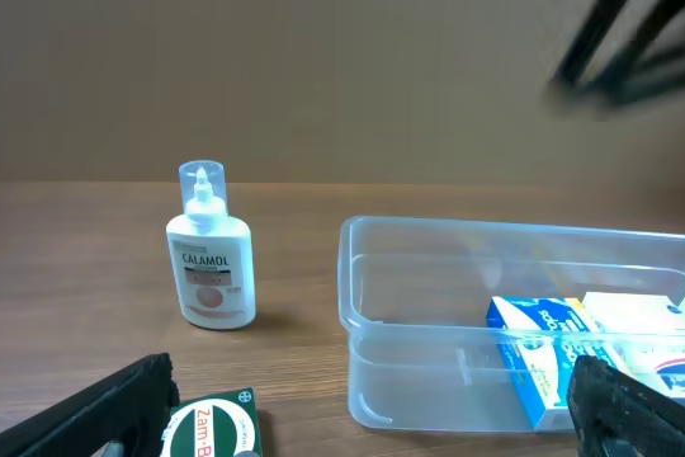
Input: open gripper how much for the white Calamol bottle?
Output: Roughly 2.3 in.
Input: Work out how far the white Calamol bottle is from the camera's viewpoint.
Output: Roughly 11.6 in.
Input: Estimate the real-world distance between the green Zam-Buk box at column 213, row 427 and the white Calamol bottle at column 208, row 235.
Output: Roughly 5.0 in.
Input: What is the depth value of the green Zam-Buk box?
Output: Roughly 9.3 in.
